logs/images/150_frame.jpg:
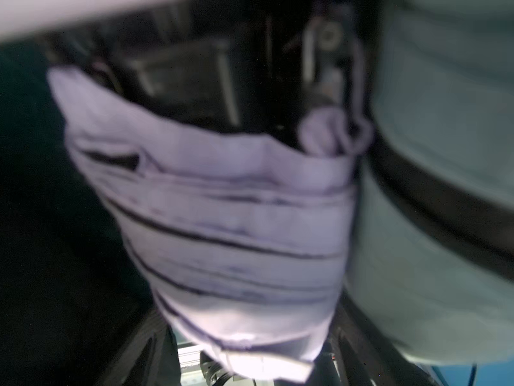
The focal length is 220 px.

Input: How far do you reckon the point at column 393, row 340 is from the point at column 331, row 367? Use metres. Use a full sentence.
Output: The point at column 393, row 340 and the point at column 331, row 367 are 0.147 m apart.
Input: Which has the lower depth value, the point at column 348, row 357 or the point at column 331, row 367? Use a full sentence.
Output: The point at column 348, row 357 and the point at column 331, row 367 differ in depth, and the closer of them is the point at column 348, row 357.
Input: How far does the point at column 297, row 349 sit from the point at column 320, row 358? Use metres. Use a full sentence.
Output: Between the point at column 320, row 358 and the point at column 297, row 349, the distance is 0.139 m.
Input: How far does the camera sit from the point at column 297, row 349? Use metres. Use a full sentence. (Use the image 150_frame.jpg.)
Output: The distance from the camera to the point at column 297, row 349 is 0.081 m.
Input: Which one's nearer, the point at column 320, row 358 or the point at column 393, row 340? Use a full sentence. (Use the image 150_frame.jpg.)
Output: Of the point at column 320, row 358 and the point at column 393, row 340, nearest the camera position is the point at column 393, row 340.
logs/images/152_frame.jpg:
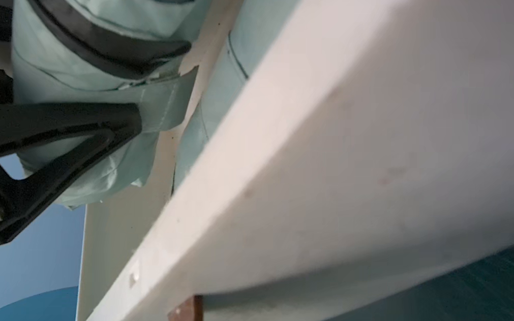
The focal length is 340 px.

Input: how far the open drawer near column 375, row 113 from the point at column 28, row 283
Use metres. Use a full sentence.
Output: A string stretched from the open drawer near column 375, row 113 to the point at column 28, row 283 would measure 0.809 m.
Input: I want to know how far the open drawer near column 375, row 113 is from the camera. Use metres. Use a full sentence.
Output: From the viewpoint of this photo, the open drawer near column 375, row 113 is 0.046 m away.
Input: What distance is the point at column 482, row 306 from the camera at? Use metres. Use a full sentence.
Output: The z-distance from the camera to the point at column 482, row 306 is 0.161 m.
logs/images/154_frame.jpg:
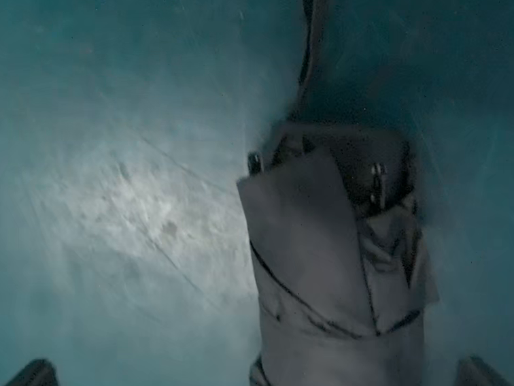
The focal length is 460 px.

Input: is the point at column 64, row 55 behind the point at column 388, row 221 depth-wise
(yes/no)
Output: Yes
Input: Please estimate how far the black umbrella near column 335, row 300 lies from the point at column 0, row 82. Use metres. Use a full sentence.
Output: Measured point to point, the black umbrella near column 335, row 300 and the point at column 0, row 82 are 0.185 m apart.
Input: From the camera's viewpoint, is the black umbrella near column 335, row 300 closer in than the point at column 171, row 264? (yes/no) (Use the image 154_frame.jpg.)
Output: Yes
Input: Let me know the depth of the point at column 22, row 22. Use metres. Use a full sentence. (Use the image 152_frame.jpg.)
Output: The camera is separated from the point at column 22, row 22 by 0.104 m.
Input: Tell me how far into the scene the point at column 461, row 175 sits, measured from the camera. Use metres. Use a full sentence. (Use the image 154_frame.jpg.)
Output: The estimated depth of the point at column 461, row 175 from the camera is 0.196 m.
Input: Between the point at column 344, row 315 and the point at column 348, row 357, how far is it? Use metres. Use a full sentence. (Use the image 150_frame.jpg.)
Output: The segment joining the point at column 348, row 357 and the point at column 344, row 315 has a length of 0.016 m.
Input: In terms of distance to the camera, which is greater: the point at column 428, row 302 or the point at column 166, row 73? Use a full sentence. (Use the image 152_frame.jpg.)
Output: Between the point at column 166, row 73 and the point at column 428, row 302, the one that lies farther from the camera is the point at column 428, row 302.
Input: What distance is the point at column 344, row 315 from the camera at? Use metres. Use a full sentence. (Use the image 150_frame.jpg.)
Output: The distance from the camera to the point at column 344, row 315 comes out to 0.083 m.
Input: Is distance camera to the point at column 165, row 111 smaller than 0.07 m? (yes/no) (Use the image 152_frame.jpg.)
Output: No
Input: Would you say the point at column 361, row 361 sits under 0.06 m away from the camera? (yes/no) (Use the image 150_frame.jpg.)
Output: No
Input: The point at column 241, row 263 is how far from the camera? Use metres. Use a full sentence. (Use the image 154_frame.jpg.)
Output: The point at column 241, row 263 sits 0.221 m from the camera.
